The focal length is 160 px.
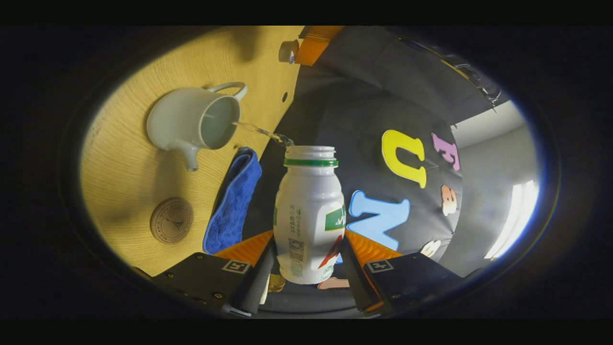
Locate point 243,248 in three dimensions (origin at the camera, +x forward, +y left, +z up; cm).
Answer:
(10.2, 4.4, -5.1)

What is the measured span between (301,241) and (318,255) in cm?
2.1

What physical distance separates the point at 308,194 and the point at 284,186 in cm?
1.9

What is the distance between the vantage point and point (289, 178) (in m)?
0.107

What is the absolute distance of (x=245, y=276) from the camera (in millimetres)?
64

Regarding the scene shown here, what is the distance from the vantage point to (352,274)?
0.086m

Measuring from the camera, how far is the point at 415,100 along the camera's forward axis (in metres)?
0.603

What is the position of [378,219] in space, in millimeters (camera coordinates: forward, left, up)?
(501, -267, -127)

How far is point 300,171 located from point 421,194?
0.722 metres

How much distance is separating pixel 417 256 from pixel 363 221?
44.9 cm

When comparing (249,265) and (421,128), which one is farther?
(421,128)

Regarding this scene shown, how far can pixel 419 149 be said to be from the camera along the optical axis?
24.83 inches

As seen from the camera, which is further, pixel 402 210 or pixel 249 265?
pixel 402 210

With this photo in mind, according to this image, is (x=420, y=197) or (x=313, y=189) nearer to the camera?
(x=313, y=189)

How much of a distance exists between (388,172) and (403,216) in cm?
21.0

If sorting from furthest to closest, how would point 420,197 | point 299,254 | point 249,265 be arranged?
point 420,197
point 299,254
point 249,265

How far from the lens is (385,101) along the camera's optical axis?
0.626 m

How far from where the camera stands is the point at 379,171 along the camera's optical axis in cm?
57.4

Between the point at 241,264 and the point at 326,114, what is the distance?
0.741m

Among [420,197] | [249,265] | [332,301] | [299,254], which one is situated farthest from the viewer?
[420,197]

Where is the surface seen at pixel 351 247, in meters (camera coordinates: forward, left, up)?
(0.106, -0.036, -0.051)

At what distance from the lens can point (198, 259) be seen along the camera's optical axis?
0.229ft

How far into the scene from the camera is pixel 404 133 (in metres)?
0.645
